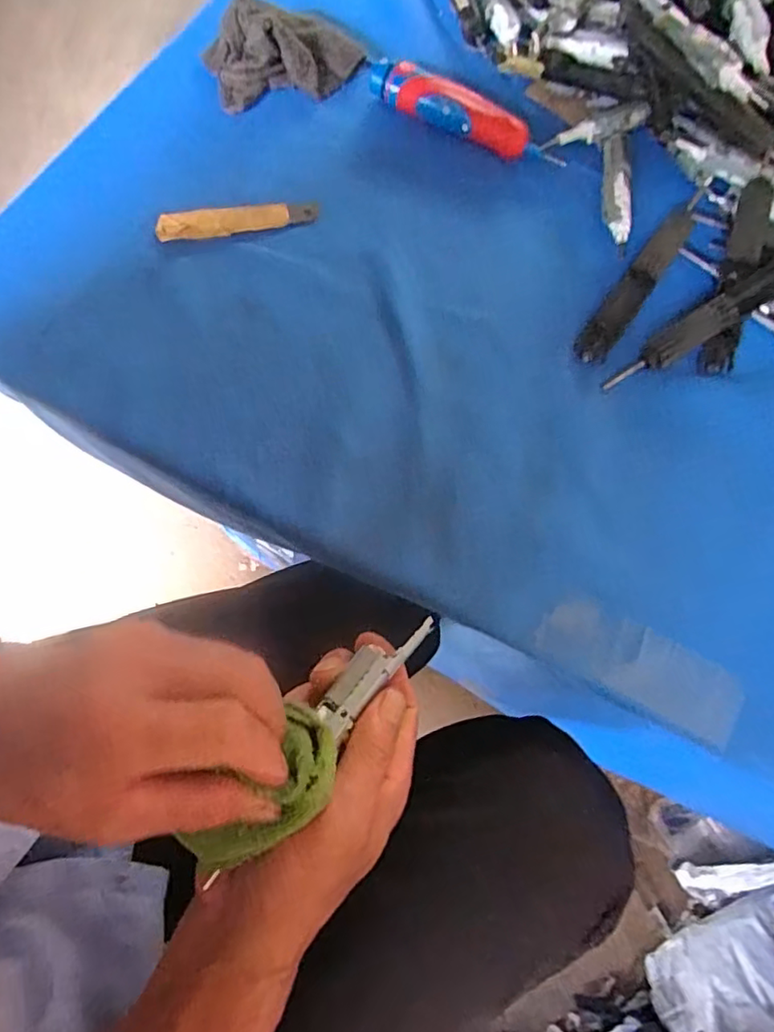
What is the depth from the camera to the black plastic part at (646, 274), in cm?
40.9
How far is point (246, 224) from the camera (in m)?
0.42
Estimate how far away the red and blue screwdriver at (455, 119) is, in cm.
45.2
